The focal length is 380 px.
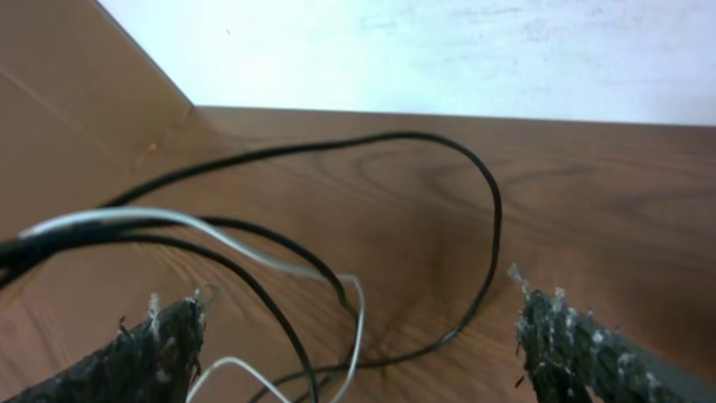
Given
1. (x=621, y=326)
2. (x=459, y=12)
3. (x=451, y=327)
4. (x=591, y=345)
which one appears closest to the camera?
(x=591, y=345)

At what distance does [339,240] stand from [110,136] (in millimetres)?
666

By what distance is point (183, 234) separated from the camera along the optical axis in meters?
0.618

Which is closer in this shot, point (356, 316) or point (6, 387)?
point (356, 316)

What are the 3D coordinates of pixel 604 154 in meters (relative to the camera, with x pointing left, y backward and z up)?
(-0.249, -0.386, 0.048)

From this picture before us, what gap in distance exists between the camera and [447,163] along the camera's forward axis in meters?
0.467

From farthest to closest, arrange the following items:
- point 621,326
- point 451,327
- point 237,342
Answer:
point 237,342, point 451,327, point 621,326

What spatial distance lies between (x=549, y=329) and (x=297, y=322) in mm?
368

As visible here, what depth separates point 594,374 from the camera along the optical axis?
7.0 centimetres

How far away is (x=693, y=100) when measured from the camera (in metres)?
0.345

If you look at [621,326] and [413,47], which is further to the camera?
[413,47]

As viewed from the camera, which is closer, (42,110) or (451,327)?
(451,327)

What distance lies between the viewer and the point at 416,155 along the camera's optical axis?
49.9 centimetres

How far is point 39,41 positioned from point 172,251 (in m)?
0.512

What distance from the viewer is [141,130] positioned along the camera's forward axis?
87.0cm

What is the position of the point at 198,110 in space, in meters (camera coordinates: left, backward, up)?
(0.388, -0.912, 0.221)

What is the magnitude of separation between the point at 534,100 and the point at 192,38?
0.601 meters

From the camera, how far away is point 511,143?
44.4 centimetres

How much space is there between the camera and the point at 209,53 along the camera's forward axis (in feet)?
2.313

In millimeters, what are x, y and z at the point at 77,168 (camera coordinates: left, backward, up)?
(600, -795, 72)

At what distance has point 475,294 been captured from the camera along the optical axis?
355mm

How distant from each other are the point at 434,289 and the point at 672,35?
296 millimetres

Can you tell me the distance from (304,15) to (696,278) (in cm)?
49.6
